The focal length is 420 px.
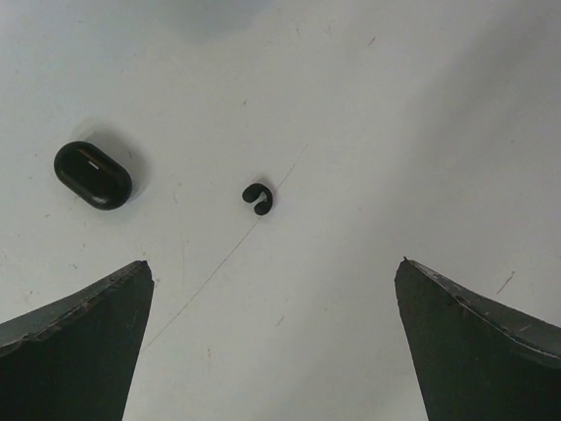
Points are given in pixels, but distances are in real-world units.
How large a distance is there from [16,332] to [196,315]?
267 millimetres

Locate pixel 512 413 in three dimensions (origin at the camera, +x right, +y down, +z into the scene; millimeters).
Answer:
(43, 37, 76)

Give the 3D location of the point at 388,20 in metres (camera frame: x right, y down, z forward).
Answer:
(0.097, -0.172, 0.385)

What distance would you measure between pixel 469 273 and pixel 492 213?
56 mm

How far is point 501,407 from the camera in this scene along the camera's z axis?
80 mm

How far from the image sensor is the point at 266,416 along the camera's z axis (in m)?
0.33

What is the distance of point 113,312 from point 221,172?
9.97 inches

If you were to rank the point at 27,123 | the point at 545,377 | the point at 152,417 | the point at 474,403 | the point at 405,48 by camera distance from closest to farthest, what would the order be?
1. the point at 545,377
2. the point at 474,403
3. the point at 152,417
4. the point at 27,123
5. the point at 405,48

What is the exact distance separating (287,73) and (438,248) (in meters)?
0.20

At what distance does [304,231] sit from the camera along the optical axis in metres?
0.35

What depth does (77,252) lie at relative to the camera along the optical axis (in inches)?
13.49

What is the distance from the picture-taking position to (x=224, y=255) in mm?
349

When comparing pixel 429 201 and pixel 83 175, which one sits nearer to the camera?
pixel 83 175

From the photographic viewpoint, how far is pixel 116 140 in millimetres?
357

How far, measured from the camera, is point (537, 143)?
37.7 centimetres

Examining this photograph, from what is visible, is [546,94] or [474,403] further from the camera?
[546,94]

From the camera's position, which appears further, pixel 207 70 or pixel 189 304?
pixel 207 70

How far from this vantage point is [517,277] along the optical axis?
0.36 metres

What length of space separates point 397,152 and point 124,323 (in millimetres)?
300

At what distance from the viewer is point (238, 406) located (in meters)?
0.33

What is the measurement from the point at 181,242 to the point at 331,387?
170 mm

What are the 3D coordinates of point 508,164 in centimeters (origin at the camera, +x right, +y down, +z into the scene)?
(20.1, -4.0, 37.3)

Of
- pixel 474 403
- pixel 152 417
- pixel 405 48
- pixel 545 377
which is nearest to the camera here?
pixel 545 377
